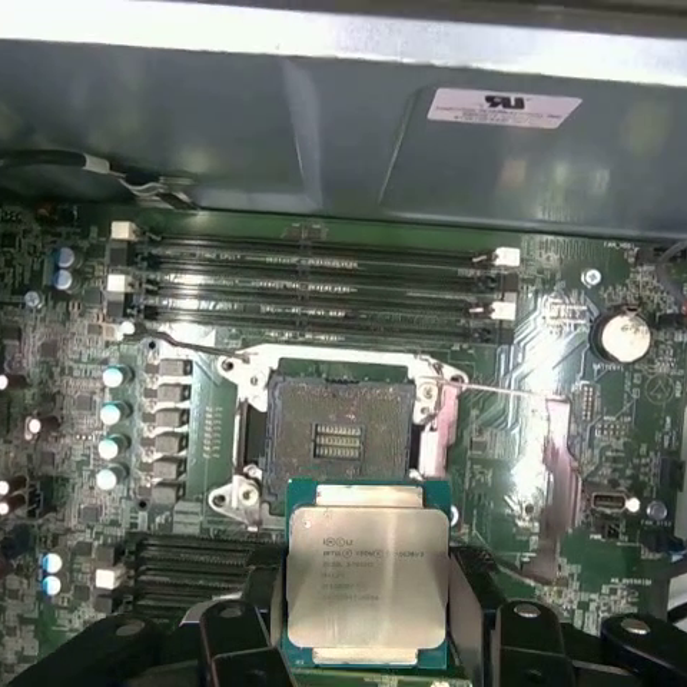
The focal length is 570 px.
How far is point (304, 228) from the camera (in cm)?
23.5
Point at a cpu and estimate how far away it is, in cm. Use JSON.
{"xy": [368, 574], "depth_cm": 14.6}
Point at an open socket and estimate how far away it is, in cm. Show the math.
Position in the image: (337, 430)
Edges: (235, 433), (449, 447)
Apparent span = √((449 - 235)² + (447 - 433)²) = 214 px
Actual span ≈ 8.8 cm
Distance = focal length · actual span / apparent span = 570 · 8.8 / 214 = 23.4 cm
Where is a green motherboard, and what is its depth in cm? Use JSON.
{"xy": [550, 474], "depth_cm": 23.7}
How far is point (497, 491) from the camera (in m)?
0.24
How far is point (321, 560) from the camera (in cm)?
14.7
